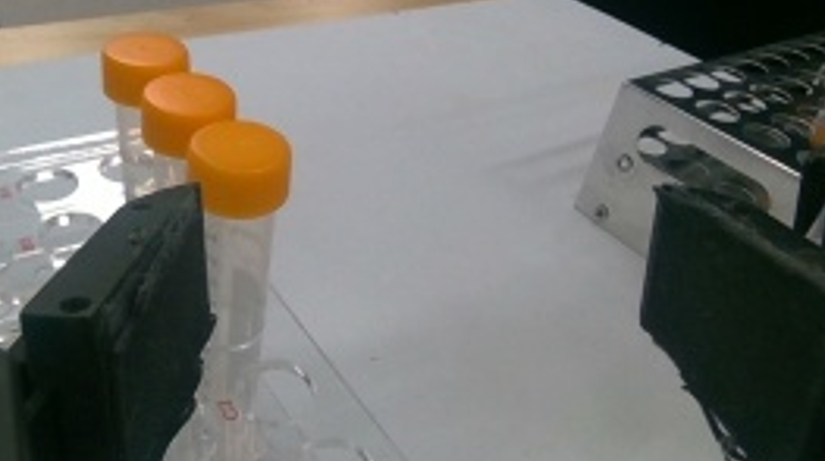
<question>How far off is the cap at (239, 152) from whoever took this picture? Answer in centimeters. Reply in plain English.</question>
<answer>The camera sees the cap at (239, 152) at a depth of 13.5cm.</answer>
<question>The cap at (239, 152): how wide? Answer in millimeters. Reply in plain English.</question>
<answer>Measured across, the cap at (239, 152) comes to 20mm.</answer>
